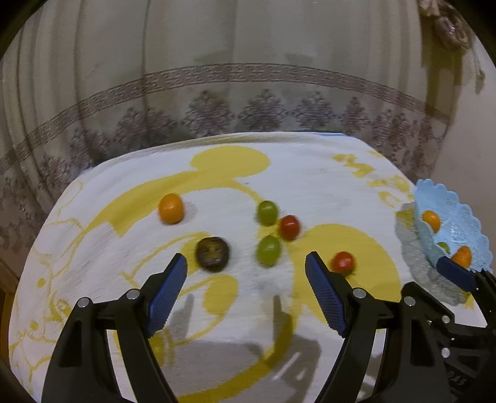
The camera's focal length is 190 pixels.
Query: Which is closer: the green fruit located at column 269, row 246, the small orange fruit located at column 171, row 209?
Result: Closer: the green fruit
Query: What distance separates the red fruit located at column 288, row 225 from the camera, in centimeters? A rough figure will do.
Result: About 22 cm.
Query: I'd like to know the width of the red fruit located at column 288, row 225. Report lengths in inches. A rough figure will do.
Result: I'd put it at 1 in.
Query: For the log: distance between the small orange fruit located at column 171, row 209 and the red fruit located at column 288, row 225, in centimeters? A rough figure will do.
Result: Looks like 15 cm.
